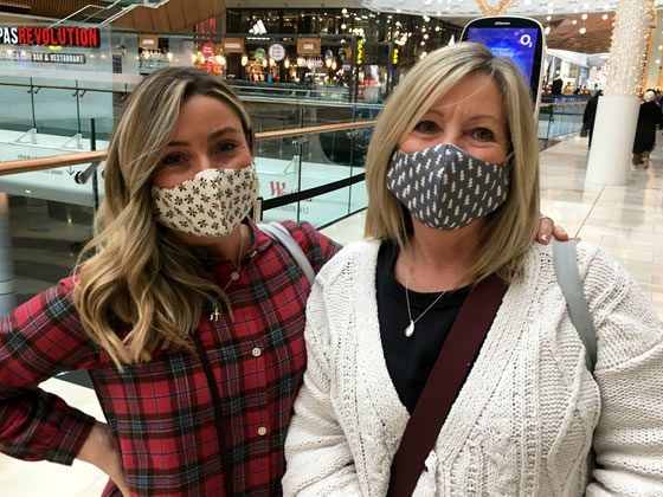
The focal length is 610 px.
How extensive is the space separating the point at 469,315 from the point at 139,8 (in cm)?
2442

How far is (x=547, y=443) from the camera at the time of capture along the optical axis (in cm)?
102

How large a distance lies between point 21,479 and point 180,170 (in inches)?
74.6

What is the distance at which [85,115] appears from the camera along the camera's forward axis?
13.3m

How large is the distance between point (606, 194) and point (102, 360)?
30.8 ft

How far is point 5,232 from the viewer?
3.83m

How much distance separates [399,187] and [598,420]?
21.7 inches

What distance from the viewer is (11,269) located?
3.89 meters

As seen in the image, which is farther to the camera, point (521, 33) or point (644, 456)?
point (521, 33)

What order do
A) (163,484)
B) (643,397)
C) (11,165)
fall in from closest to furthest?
(643,397), (163,484), (11,165)

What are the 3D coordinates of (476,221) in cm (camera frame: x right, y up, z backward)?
(29, 5, -120)

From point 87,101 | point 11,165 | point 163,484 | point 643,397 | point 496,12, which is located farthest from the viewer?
point 87,101

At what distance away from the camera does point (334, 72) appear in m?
24.7

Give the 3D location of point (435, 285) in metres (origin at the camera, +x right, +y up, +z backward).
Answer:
(0.20, -0.07, -1.19)

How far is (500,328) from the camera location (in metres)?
1.08

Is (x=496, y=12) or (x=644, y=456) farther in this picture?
(x=496, y=12)

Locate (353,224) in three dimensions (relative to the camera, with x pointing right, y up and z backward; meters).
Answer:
(0.25, 0.28, -7.06)

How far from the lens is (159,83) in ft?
4.01

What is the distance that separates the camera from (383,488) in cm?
114

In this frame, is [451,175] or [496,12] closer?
[451,175]

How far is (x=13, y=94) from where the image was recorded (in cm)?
1221

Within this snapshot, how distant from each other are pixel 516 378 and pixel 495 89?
0.51 m

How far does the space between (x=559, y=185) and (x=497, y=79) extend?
31.0 feet
